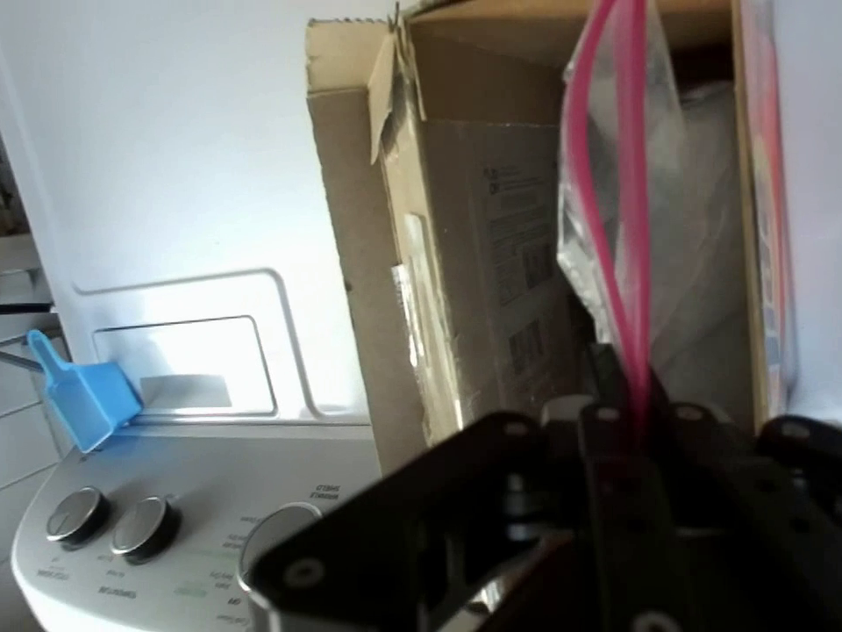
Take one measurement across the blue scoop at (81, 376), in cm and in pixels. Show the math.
True span ≈ 6.4 cm
Edges: (47, 399), (103, 362)
Apparent span = √((103 - 47)² + (399 - 362)²) = 67 px
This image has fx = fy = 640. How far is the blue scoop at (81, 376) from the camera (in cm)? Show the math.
Distance = focal length · true span / apparent span = 640 · 6.4 / 67 = 61.1 cm
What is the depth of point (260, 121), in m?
0.50
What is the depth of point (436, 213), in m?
0.23
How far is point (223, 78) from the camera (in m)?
0.51
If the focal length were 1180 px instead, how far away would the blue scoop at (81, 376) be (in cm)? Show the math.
Distance = focal length · true span / apparent span = 1180 · 6.4 / 67 = 112.7 cm
